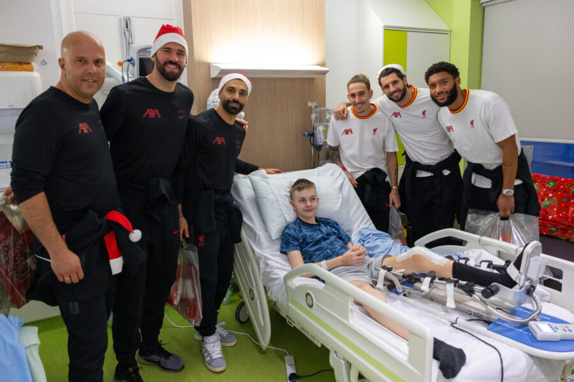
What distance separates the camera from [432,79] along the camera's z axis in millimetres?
2732

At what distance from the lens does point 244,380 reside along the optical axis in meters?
2.41

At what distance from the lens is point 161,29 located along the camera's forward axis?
7.34ft

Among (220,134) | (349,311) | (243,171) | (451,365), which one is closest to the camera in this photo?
(451,365)

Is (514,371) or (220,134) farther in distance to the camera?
(220,134)

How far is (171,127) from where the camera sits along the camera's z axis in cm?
220

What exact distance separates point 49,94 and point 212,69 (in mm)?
1705

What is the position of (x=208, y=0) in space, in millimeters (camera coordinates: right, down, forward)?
(-596, -1445, 3248)

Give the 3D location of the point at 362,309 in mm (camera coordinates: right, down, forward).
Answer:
(370, 583, 2105)

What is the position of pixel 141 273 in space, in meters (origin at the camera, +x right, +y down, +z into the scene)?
(-0.71, 0.40, 2.11)

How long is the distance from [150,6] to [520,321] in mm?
3393

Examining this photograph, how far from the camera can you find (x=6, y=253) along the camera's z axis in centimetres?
186

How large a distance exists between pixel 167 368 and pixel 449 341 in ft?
5.16

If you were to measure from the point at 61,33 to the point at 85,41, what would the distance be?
1768 mm

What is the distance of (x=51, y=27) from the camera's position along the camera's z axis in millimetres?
3043

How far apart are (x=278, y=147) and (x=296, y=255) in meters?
1.46

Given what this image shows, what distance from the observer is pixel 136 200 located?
2.15 m

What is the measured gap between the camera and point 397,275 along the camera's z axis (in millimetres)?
2193

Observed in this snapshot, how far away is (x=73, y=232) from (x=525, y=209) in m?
2.62

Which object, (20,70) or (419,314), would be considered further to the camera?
(20,70)

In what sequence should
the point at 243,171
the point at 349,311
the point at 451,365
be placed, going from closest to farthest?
the point at 451,365
the point at 349,311
the point at 243,171

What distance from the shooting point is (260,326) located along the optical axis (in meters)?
2.59
